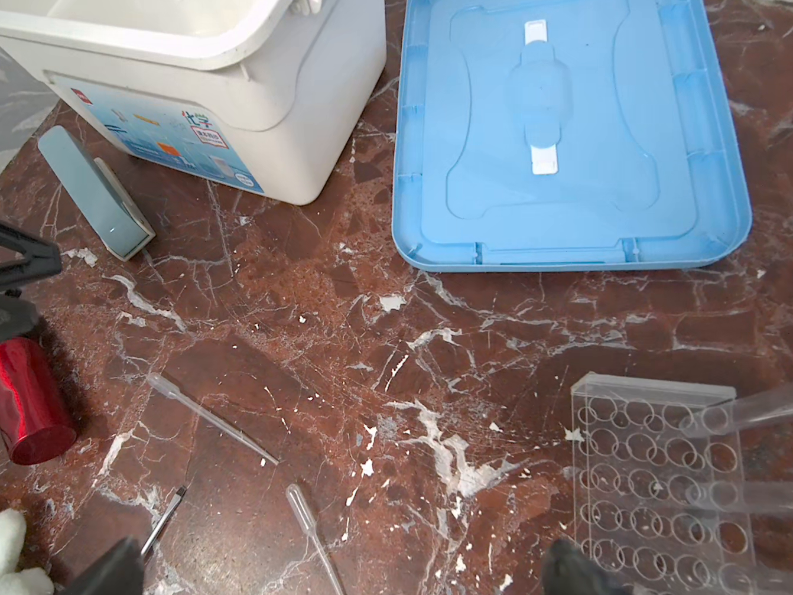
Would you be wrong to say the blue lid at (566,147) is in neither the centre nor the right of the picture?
yes
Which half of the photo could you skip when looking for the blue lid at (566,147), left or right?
left
